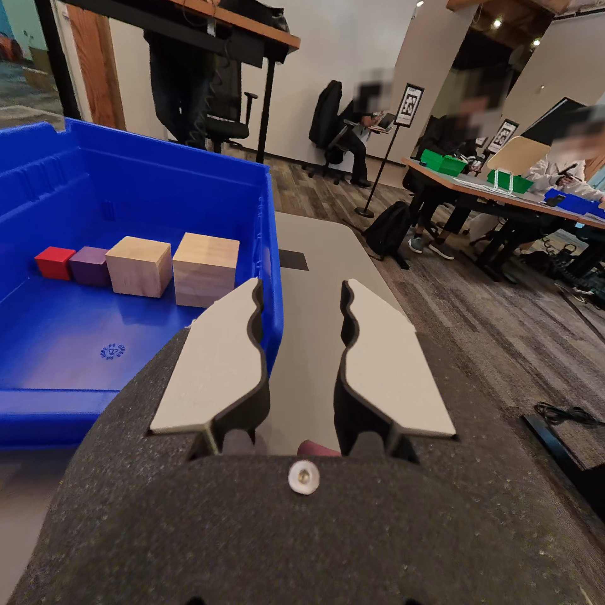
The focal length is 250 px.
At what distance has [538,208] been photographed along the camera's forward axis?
5.910ft

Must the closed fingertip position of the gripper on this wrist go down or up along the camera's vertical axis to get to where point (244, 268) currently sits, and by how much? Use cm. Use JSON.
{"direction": "up", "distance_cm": 3.0}

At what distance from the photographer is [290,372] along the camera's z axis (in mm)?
216

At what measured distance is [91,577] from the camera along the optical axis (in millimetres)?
38

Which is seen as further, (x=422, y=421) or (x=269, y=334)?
(x=269, y=334)

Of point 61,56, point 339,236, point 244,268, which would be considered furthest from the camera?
point 61,56

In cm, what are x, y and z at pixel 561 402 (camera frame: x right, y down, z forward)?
(138.8, 53.5, 135.7)

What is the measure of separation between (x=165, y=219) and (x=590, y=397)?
2.24 metres

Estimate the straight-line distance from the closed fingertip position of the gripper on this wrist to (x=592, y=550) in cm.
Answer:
144.8

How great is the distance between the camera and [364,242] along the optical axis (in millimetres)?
2376

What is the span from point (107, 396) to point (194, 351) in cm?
6.9

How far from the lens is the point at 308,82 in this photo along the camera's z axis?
347.8cm

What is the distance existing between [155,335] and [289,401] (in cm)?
12.3

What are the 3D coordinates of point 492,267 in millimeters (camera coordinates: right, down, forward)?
(1936, -356, 2592)

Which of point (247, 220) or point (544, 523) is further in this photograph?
point (247, 220)

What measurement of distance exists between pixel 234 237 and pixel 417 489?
0.35 m

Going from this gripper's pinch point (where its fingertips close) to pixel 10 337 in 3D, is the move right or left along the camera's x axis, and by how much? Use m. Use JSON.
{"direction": "left", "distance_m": 0.208}

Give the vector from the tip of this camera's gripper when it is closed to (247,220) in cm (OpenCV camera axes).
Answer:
(-7.4, -10.0, 19.6)

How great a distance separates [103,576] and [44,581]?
12mm

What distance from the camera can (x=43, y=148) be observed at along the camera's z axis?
0.23m

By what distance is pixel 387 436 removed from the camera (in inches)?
2.52

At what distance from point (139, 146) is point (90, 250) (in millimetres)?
132

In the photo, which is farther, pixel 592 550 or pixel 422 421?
pixel 592 550

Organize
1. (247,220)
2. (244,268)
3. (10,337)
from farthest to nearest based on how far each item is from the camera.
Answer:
(247,220) > (244,268) > (10,337)

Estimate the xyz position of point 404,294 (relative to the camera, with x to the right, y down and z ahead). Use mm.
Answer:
(729, -58, 1822)

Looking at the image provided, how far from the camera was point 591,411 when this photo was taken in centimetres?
135.5

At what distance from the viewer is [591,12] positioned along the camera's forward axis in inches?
165.92
